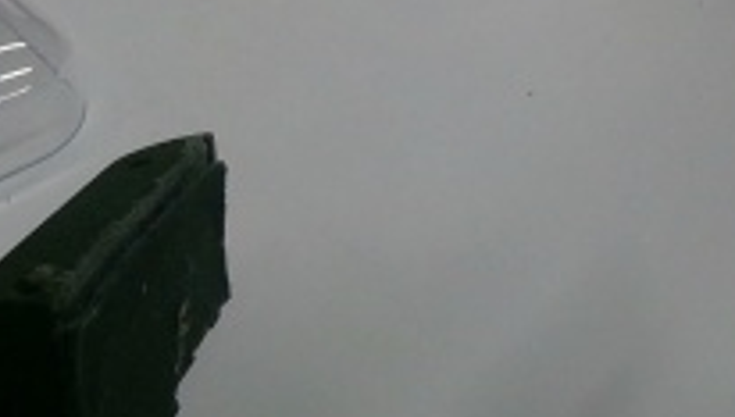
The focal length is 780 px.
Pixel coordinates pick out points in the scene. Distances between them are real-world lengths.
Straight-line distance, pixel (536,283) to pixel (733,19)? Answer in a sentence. In the real scene, pixel (536,283) and pixel (733,19) are separated by 16.0 cm, point to point.
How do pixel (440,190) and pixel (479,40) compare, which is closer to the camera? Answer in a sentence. Between pixel (440,190) and pixel (479,40), the one more in the foreground is pixel (440,190).
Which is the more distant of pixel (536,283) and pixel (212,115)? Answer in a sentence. Ranking pixel (536,283) and pixel (212,115) by depth, the farther comes out as pixel (212,115).
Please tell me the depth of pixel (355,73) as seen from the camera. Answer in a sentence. In this image, the depth of pixel (355,73) is roughly 24.9 cm.
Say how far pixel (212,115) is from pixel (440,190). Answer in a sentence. distance from pixel (212,115) to pixel (440,190) is roughly 7.1 cm
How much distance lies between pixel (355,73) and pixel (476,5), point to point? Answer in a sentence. The real-world distance between pixel (355,73) and pixel (476,5) is approximately 6.0 cm.
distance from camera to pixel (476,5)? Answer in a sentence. Relative to the camera, pixel (476,5) sits at a depth of 27.7 cm.
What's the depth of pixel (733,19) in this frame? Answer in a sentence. Relative to the camera, pixel (733,19) sits at a depth of 28.5 cm.
